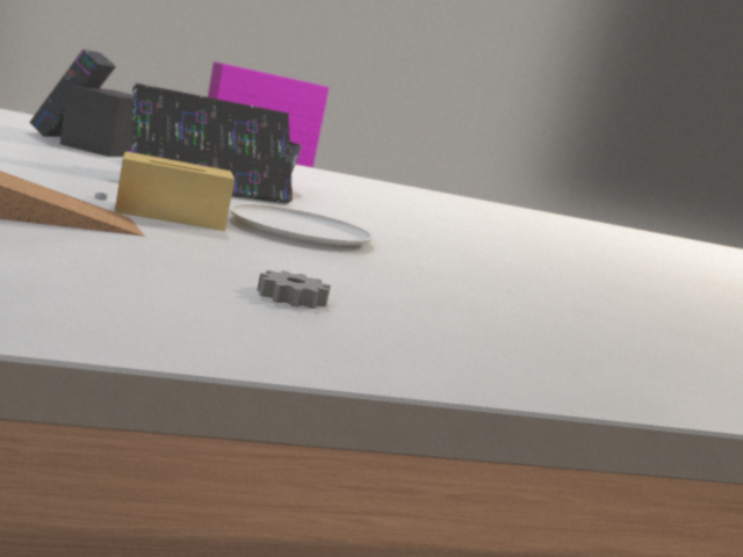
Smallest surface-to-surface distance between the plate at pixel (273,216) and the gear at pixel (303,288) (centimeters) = 16.0
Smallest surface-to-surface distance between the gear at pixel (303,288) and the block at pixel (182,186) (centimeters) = 16.7
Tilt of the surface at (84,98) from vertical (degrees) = 0
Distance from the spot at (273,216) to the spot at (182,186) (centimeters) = 14.5
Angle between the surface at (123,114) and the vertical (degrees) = 0
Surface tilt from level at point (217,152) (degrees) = 60
